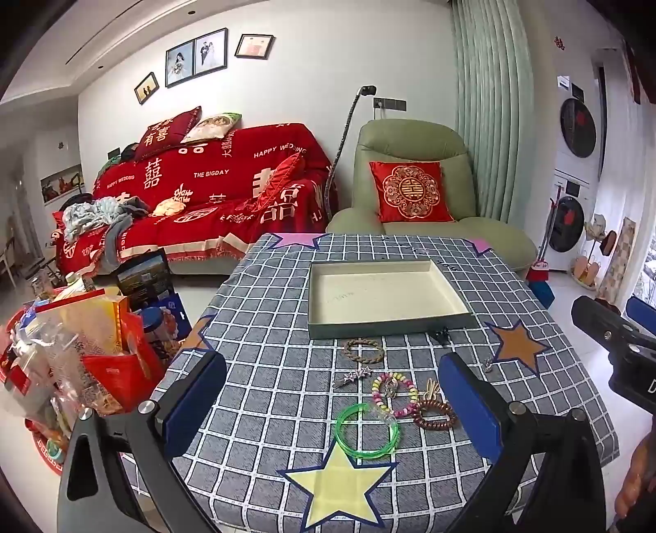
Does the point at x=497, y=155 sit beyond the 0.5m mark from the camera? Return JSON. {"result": true}
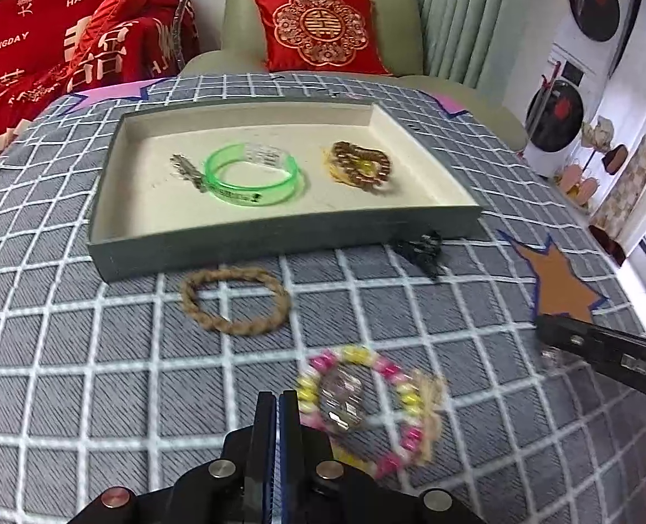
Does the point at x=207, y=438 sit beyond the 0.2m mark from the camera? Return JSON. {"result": false}
